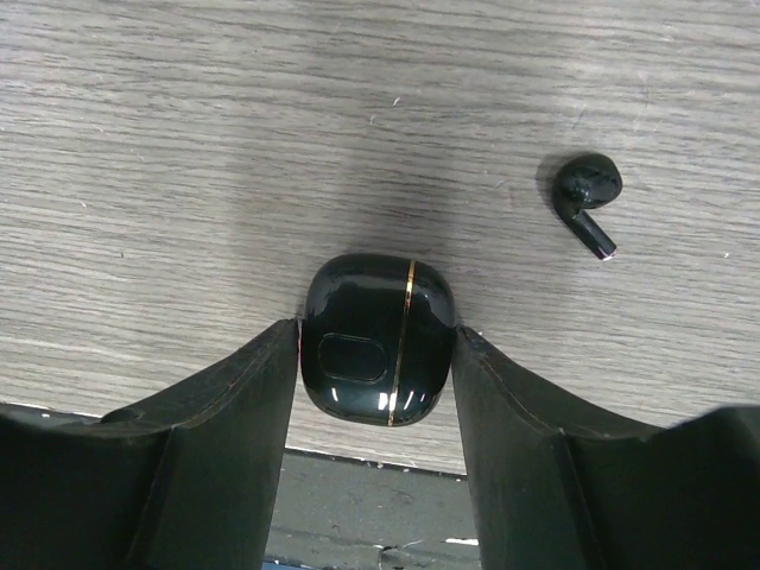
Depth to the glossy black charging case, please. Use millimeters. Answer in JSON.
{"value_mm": 128}
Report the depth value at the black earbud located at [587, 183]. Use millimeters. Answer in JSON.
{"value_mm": 122}
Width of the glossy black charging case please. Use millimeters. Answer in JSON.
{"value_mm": 43}
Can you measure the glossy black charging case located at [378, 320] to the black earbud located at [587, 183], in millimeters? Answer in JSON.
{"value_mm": 66}
